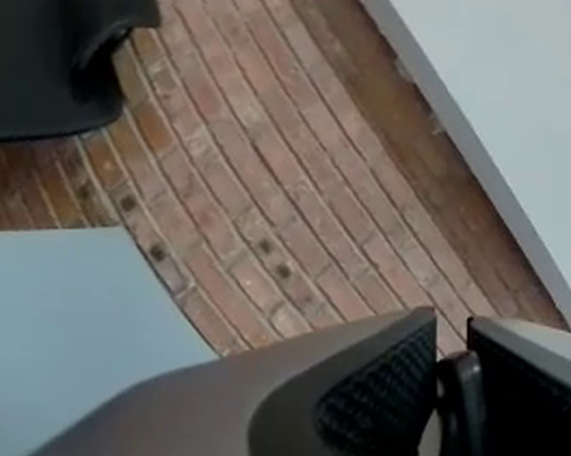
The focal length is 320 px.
**Report the depth value at pixel (182, 245). Round it. Tell me briefly.**
Roughly 27 inches from the viewpoint.

**Give me the depth of pixel (158, 232). Round it. Tell me briefly.**
Approximately 27 inches.

**How much distance separates the camera from pixel (543, 132)? Round it. Tell me briefly.**
Estimated at 21 inches.

**i need the depth for pixel (349, 87)
Round it. Tell me briefly.**
27 inches from the camera.

**Not the pixel distance, the real one: how far is pixel (158, 232) from pixel (236, 303)? Round it. Tell me briefly.**
About 8 inches.

**How far back from the lens is pixel (206, 223)? Round it. Answer in a sentence.**
It's 27 inches away.

**Estimate the distance between the camera and pixel (236, 303). Round it. Tell me briefly.**
Maybe 28 inches.

